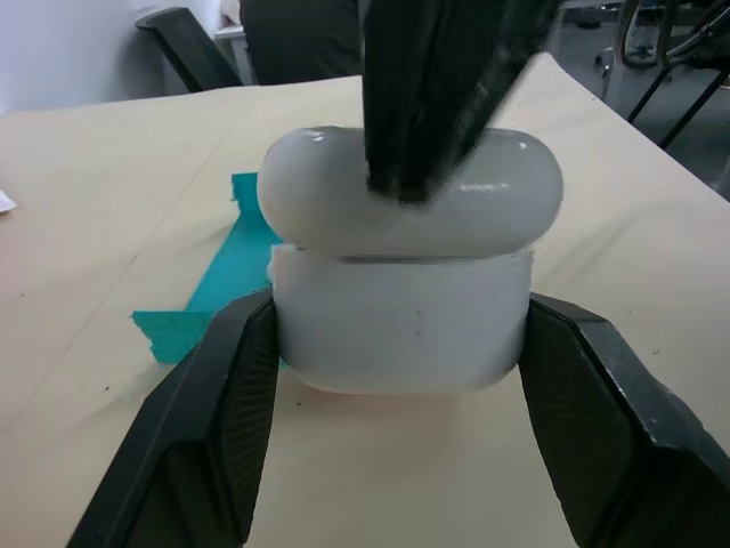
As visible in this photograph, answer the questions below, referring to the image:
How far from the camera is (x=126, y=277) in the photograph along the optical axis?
0.320m

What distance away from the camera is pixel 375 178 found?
71 mm

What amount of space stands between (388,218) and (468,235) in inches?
0.56

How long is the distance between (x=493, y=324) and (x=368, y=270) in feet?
0.084

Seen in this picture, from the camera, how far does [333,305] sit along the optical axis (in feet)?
0.274

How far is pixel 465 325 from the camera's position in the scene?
83 mm

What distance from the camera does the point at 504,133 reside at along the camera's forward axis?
7.8 centimetres

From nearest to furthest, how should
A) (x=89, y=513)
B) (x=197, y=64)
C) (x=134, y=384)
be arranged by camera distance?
(x=89, y=513) < (x=134, y=384) < (x=197, y=64)

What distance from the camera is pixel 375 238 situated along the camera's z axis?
0.076 metres

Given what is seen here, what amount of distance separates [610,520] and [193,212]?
1.256 ft

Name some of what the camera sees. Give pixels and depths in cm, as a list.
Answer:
- white case (402, 325): 8.3 cm

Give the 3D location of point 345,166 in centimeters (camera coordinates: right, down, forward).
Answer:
(-0.3, -1.8, 7.3)

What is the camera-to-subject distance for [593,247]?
276 mm

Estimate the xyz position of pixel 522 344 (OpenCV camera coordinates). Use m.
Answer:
(0.032, 0.014, 0.090)

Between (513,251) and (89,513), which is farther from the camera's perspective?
(513,251)

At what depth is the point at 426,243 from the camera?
77 mm

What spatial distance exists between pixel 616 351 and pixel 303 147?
6.0 centimetres

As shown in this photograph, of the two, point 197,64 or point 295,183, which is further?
point 197,64
